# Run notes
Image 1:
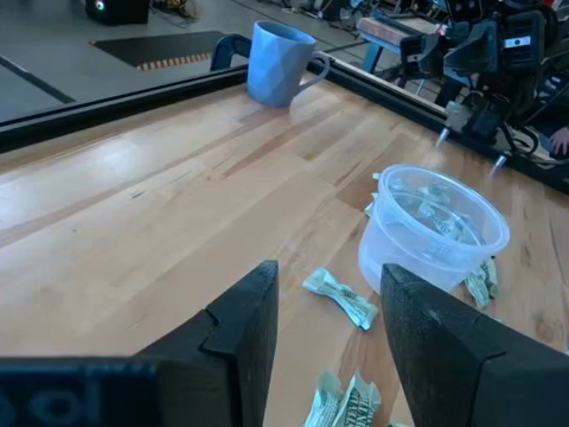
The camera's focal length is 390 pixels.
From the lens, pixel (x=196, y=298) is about 10.6 inches away.
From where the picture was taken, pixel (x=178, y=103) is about 19.5 inches away.
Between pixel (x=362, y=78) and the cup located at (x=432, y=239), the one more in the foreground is the cup located at (x=432, y=239).
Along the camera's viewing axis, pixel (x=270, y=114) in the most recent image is 21.7 inches out.
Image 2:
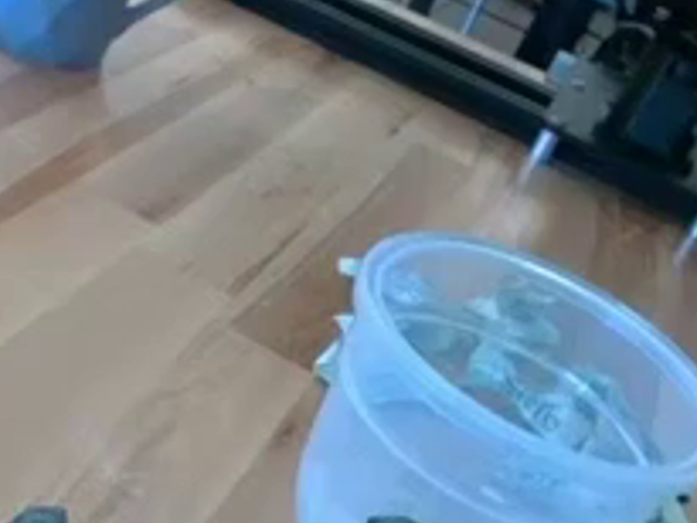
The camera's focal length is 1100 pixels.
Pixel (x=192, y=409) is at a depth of 14.5 inches.
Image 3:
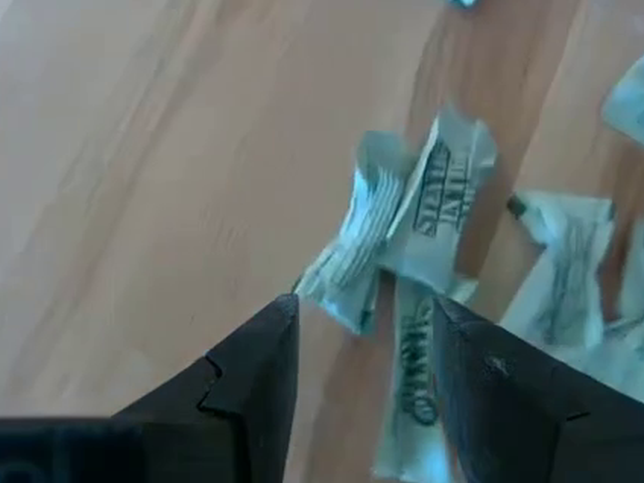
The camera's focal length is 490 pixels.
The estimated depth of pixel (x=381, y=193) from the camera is 5.7 inches.
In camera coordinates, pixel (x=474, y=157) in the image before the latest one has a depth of 27.5 inches.
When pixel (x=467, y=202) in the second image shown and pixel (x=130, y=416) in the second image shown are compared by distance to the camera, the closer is pixel (x=130, y=416) in the second image shown.
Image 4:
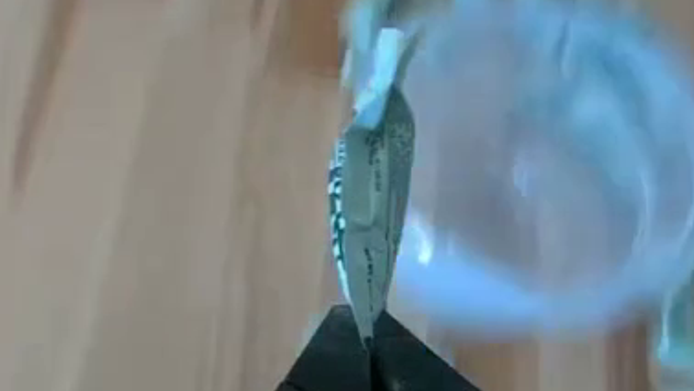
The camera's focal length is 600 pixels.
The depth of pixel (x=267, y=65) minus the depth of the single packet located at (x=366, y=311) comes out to 7.5 inches.
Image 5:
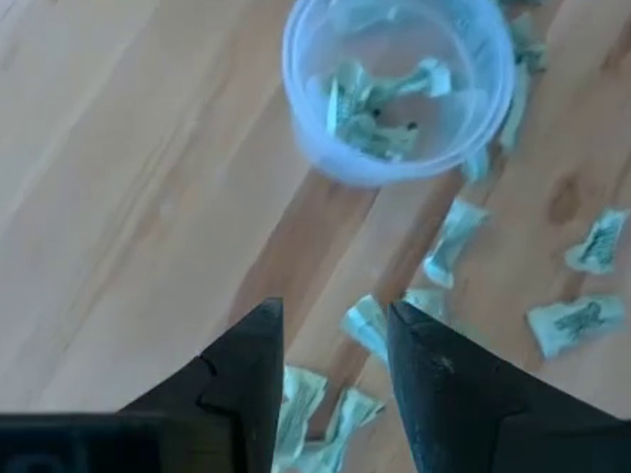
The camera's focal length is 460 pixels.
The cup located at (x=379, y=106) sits 11.1 inches from the camera.
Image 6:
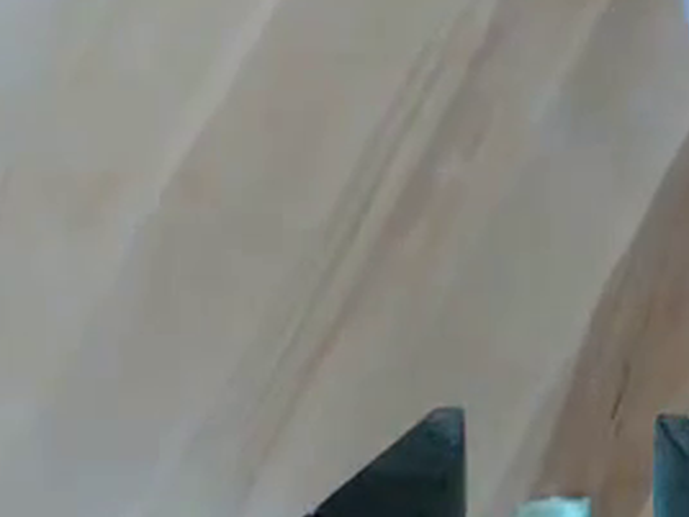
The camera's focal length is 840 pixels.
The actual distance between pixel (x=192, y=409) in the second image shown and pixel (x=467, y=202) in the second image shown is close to 11.7 inches.
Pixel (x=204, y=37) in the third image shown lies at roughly 6.5 inches from the camera.
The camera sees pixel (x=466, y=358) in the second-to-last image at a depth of 3.0 inches.
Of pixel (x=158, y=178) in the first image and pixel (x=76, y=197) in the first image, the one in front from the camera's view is pixel (x=76, y=197) in the first image.
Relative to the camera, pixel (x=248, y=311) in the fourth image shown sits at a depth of 9.3 inches.
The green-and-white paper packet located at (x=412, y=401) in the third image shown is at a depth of 5.5 inches.
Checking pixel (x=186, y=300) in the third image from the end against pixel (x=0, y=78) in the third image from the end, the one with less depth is pixel (x=186, y=300) in the third image from the end.
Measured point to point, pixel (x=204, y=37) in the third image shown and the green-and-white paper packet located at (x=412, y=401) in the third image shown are 5.3 inches apart.
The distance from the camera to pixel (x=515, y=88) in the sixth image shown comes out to 10.6 inches.
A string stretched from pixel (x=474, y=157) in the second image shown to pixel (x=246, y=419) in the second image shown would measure 14.1 inches.
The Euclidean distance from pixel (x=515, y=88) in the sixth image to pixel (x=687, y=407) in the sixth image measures 4.6 inches.
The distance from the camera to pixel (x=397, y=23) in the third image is 6.6 inches.
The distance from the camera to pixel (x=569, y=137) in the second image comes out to 29.7 inches.
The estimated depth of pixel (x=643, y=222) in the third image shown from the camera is 6.0 inches.
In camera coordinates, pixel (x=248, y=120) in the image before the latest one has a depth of 11.2 inches.
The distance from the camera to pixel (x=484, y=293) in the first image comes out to 13.5 inches.
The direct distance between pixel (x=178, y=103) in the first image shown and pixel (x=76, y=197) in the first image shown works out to 8.8 inches.
